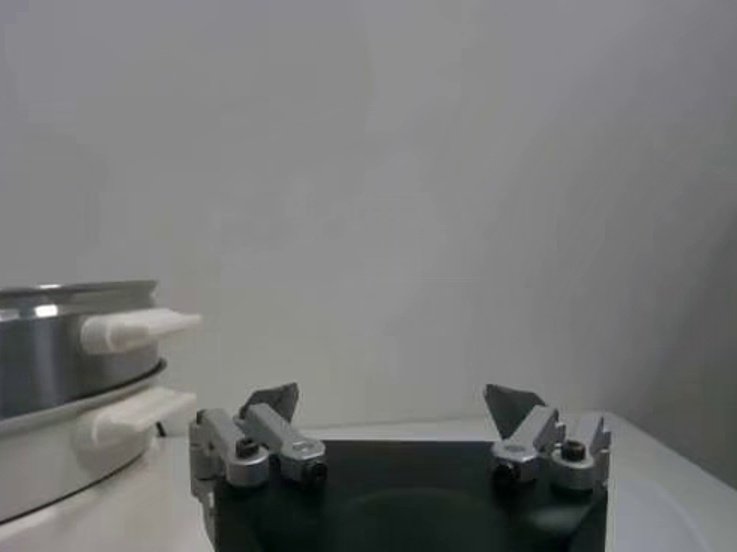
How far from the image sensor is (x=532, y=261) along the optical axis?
687 mm

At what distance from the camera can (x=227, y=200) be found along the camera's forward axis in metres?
0.696

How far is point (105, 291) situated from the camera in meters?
0.331

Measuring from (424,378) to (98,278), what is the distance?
48.9 cm

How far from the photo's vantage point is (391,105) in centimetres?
68.4

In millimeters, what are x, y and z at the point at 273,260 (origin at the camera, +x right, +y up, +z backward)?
(-134, 22, -696)

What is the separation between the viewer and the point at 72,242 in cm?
70.6

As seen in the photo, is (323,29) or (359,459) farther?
(323,29)

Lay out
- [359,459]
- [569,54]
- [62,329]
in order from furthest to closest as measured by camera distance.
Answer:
[569,54] > [62,329] > [359,459]

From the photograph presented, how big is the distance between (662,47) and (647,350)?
0.423 meters

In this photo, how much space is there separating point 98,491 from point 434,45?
25.34 inches

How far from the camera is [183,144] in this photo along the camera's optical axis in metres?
0.695

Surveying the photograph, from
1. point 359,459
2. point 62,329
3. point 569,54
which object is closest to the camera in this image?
point 359,459

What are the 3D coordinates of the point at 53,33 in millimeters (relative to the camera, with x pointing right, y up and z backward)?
(-450, 346, -698)

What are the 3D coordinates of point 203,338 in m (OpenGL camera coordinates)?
(-0.235, -0.089, -0.700)

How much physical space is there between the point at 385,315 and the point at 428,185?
192 millimetres

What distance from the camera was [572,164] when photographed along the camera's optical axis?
682mm

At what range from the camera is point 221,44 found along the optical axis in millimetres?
689

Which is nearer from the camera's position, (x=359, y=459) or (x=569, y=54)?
(x=359, y=459)

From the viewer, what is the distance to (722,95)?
67.7 centimetres

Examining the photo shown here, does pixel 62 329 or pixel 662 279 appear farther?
pixel 662 279

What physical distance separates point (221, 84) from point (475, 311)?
47.8 cm

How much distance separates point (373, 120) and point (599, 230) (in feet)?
1.155
